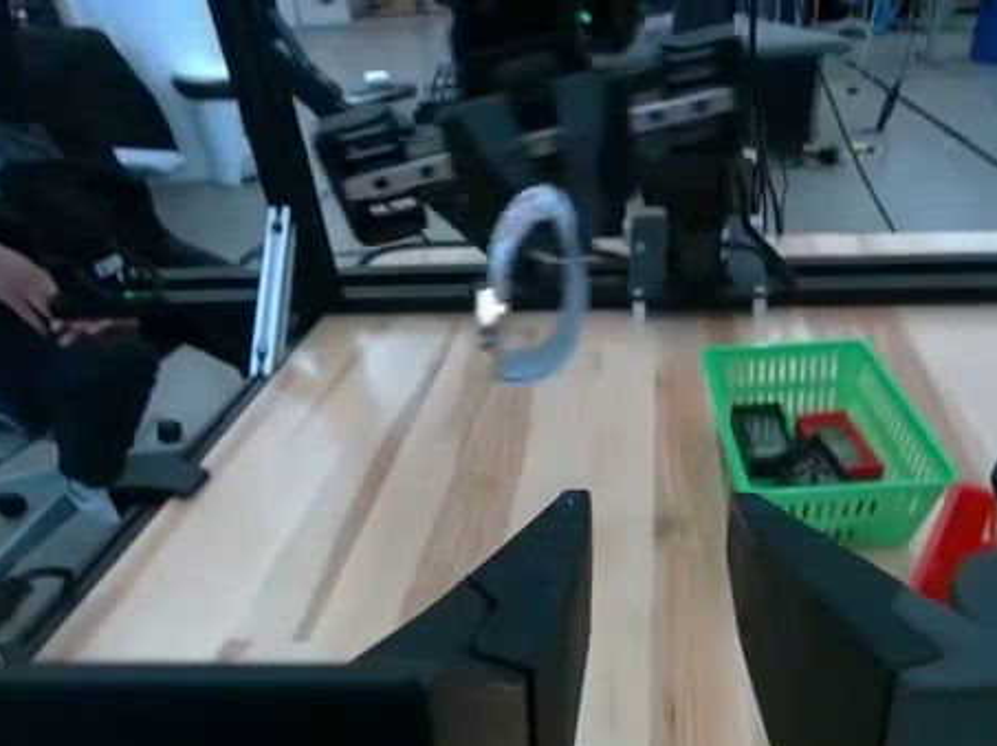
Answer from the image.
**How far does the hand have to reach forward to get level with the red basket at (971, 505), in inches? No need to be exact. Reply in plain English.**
Counting only the direction the gripper points, the red basket at (971, 505) is ahead of the jaw tips by 9 in.

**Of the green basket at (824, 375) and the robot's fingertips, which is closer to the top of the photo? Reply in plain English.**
The green basket at (824, 375) is closer to the top edge than the robot's fingertips.

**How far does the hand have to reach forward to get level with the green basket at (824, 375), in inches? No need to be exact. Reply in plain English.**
Counting only the direction the gripper points, the green basket at (824, 375) is ahead of the jaw tips by 15 in.

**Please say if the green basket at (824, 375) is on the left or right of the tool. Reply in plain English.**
From the hand's current position, the green basket at (824, 375) is to the right.

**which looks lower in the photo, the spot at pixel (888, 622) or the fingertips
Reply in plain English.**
The spot at pixel (888, 622) is lower in the photo.

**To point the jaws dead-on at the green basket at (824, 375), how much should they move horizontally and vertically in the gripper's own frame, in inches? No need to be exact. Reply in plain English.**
To line the gripper up with the green basket at (824, 375) in its own frame, it should move 6 in to the right and 4 in down.

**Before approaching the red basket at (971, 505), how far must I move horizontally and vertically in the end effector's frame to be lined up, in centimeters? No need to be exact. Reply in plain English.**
In gripper coordinates, pointing the fingers straight at the red basket at (971, 505) calls for a shift of 18 cm to the right and 12 cm down.

